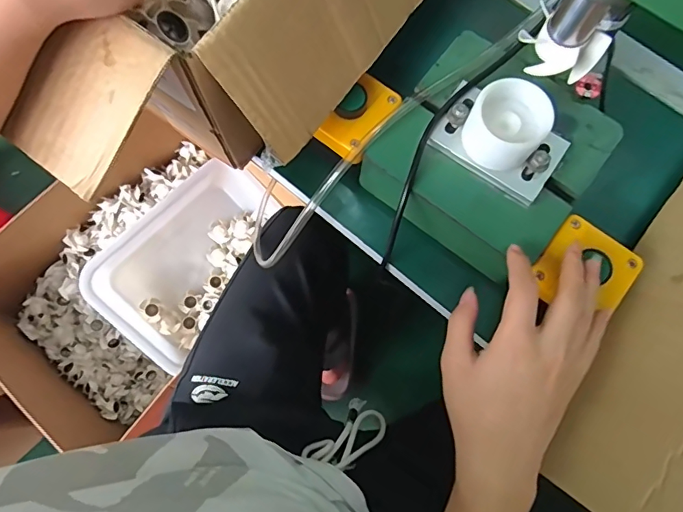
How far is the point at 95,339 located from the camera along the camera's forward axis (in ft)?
2.976

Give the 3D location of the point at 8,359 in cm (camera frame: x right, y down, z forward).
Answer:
(-58.7, 18.2, 83.1)

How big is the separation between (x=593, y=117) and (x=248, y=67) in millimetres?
280

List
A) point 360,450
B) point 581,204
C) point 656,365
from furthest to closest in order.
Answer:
point 360,450, point 581,204, point 656,365

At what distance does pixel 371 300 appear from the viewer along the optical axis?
1.124 meters

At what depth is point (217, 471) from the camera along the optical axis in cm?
35.8

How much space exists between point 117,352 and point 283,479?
2.136ft

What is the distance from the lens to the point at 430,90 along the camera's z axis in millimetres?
389

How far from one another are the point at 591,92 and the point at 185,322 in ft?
2.493

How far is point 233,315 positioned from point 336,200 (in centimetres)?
23.1

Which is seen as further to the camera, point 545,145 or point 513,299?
point 545,145

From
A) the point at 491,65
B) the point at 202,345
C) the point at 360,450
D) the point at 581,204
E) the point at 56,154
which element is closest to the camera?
the point at 56,154

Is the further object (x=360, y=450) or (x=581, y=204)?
(x=360, y=450)

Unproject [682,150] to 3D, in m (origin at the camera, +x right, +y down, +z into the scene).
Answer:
(0.326, -0.101, 0.452)

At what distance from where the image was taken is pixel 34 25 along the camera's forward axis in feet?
0.835

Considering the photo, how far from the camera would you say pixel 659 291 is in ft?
1.206

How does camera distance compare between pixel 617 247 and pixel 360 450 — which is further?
pixel 360 450

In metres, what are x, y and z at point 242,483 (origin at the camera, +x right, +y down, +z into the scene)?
(-0.076, 0.175, 0.364)

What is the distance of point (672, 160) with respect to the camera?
45.0 centimetres

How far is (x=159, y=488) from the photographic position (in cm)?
30.6

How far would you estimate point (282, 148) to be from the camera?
34.4cm

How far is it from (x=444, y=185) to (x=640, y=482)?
23.9 cm

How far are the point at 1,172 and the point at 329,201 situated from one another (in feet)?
3.745
